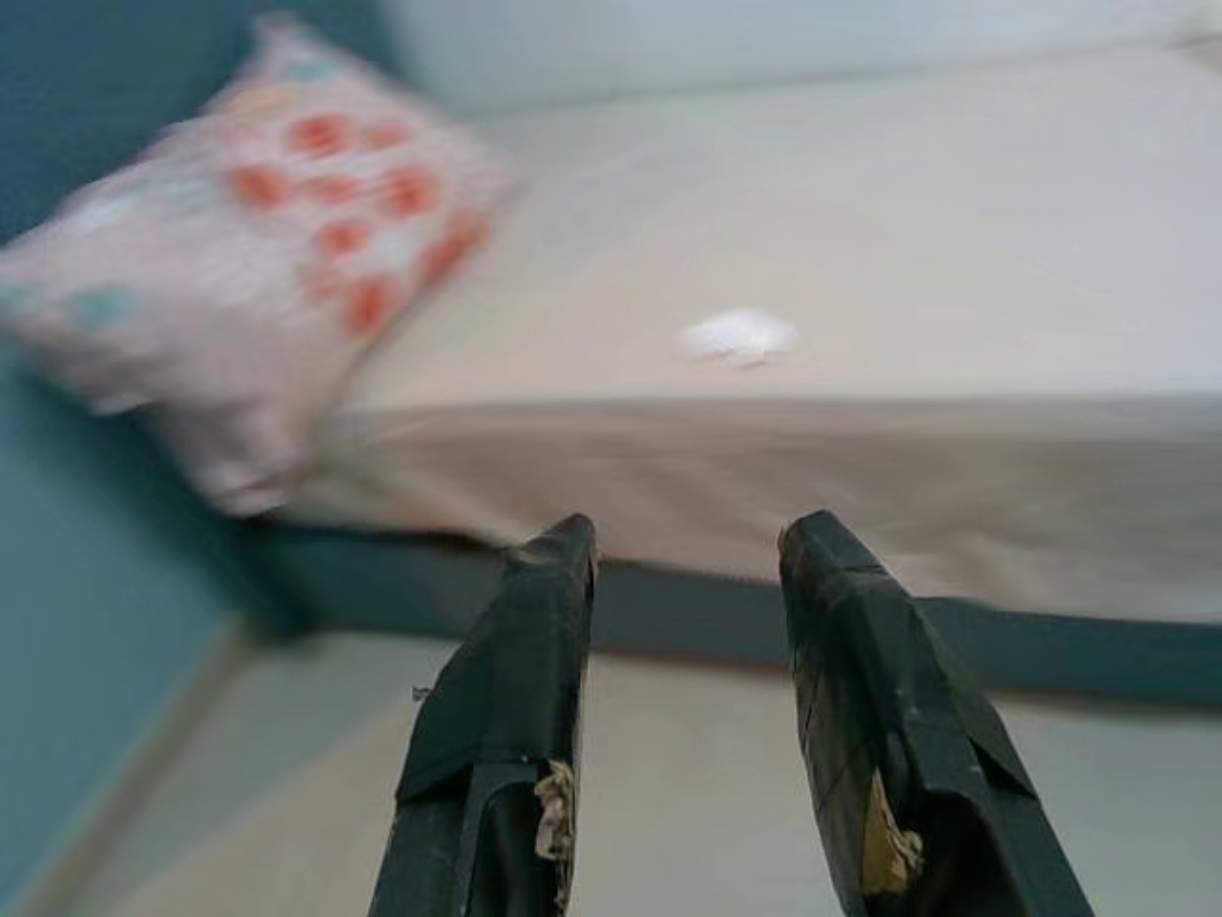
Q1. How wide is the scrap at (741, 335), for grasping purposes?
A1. My estimate is 4.4 in.

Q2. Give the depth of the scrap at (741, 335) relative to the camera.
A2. About 30.3 in.

